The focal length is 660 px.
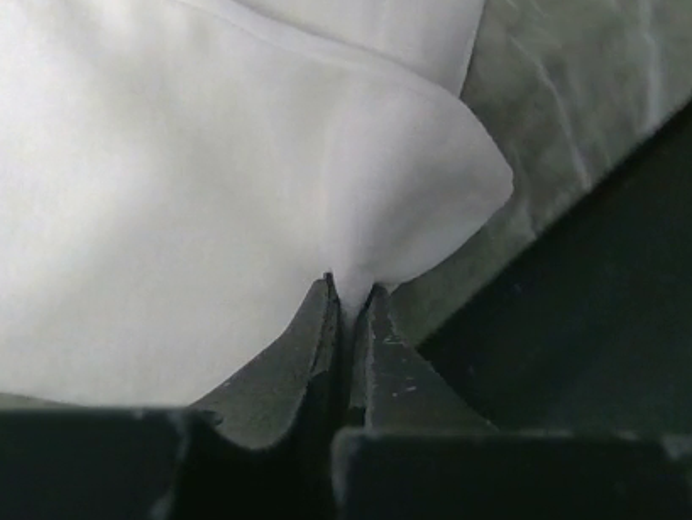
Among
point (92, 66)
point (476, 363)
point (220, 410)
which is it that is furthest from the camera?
point (476, 363)

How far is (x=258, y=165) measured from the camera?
0.146 metres

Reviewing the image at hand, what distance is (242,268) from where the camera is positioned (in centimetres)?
15.1

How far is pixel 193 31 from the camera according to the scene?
0.139m

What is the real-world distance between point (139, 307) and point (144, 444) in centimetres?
12.4

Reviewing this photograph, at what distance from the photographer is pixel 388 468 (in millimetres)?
33

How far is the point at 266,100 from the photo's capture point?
0.143m

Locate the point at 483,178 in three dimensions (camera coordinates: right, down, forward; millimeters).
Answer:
(32, -19, 151)

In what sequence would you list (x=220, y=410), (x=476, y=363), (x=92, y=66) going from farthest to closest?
(x=476, y=363)
(x=92, y=66)
(x=220, y=410)

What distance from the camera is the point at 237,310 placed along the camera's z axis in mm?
153

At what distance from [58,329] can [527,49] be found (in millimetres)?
124

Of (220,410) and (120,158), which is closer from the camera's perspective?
(220,410)

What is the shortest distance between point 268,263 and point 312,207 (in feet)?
0.053

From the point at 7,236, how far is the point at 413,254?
0.089 m

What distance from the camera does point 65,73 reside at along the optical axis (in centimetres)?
14.1

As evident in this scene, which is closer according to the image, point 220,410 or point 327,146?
point 220,410

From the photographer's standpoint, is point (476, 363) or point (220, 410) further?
point (476, 363)

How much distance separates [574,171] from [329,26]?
0.067m

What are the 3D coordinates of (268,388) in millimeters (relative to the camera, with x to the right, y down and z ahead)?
(-10, 17, 89)

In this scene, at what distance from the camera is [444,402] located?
3.31 inches

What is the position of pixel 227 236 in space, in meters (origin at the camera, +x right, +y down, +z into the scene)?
(-0.026, -0.005, 0.150)

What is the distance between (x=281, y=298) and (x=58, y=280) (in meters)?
0.050

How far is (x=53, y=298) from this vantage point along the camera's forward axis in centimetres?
15.2
